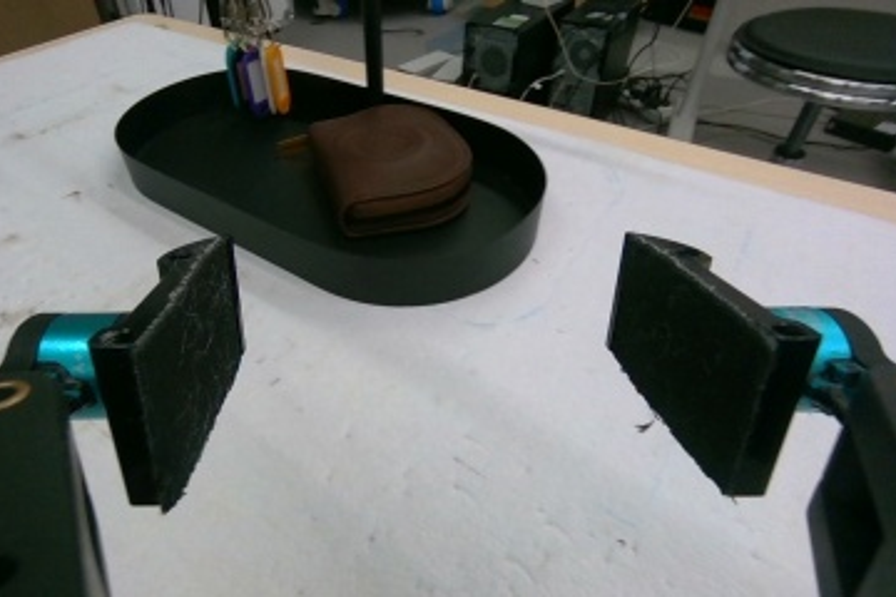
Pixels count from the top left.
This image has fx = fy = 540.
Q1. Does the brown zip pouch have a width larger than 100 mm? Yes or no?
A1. no

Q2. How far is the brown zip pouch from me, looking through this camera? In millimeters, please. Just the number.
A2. 311

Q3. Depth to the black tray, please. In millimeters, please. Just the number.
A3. 371

